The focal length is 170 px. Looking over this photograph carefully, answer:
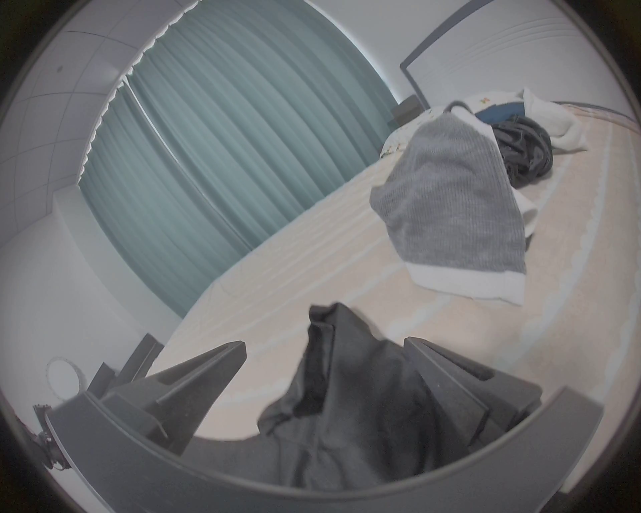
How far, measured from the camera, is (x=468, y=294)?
0.115 m

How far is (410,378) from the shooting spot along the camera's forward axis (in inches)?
3.73

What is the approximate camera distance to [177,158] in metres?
1.091

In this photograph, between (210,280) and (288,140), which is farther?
(210,280)

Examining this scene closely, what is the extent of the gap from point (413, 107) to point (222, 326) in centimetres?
151.8

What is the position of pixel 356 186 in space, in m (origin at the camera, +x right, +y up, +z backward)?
(0.159, 0.303, -0.706)

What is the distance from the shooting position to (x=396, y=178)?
7.59 inches

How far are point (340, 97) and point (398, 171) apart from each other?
1.346 metres

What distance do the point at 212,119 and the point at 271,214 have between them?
0.934 m

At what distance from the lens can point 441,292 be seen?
14.0 cm

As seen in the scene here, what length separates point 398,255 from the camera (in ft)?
0.714

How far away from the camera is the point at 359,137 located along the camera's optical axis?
1.154m

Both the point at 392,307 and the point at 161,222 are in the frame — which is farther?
the point at 161,222

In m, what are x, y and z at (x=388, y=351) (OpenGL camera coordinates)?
(0.055, -0.076, -0.124)

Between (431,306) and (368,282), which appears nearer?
(431,306)

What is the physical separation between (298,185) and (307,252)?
1012 mm

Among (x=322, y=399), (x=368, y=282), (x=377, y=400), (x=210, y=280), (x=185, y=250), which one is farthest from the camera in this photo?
(x=210, y=280)

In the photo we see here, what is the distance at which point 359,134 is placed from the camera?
1143mm

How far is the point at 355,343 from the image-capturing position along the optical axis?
0.141 m

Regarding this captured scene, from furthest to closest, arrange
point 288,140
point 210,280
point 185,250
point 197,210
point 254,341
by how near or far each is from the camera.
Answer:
point 210,280, point 185,250, point 197,210, point 288,140, point 254,341

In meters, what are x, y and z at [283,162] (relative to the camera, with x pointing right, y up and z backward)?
(-0.274, 0.708, -1.198)

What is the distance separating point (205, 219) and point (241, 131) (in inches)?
31.91

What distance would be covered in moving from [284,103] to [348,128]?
20.22 inches
